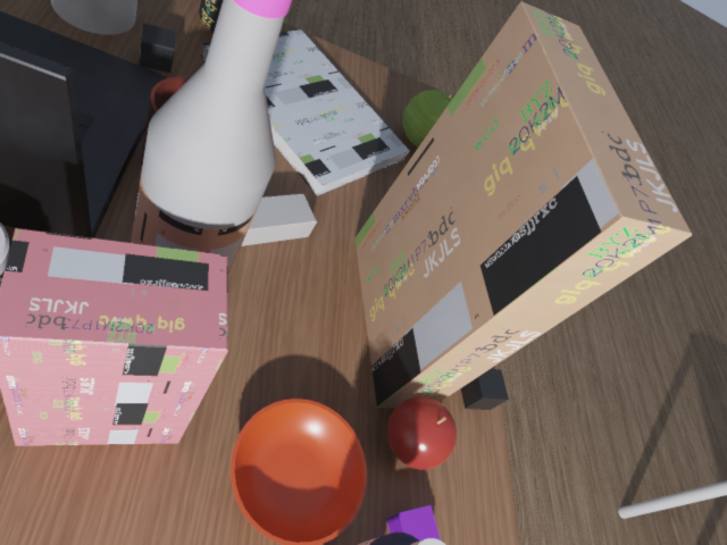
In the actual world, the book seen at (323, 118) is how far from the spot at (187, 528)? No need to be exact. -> 18 in
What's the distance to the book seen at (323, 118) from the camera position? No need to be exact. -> 26 in
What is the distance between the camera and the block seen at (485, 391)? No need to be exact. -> 20 in
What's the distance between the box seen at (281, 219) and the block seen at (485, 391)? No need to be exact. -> 10 in
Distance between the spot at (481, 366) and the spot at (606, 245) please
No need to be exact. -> 7 in
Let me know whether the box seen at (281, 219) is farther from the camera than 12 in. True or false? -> True
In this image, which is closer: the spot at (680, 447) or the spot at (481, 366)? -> The spot at (481, 366)
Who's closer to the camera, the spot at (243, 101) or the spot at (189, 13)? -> The spot at (243, 101)
